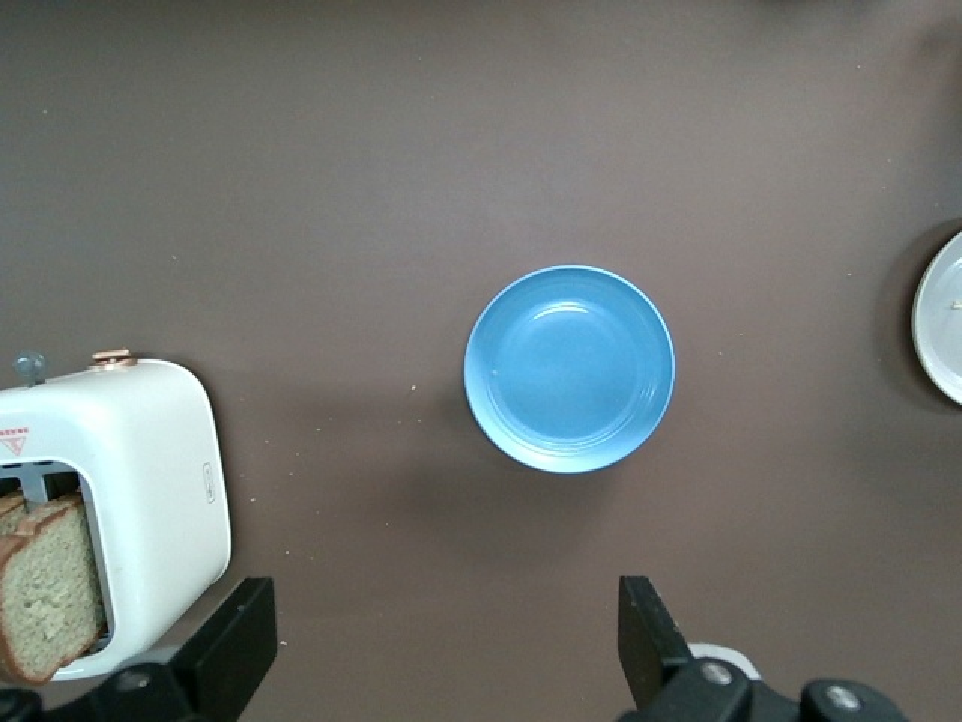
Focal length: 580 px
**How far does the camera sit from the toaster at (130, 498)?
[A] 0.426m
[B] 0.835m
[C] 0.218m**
[A]

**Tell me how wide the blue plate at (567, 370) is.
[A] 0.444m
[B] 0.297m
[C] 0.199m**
[C]

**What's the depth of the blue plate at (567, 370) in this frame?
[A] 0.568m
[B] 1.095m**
[A]

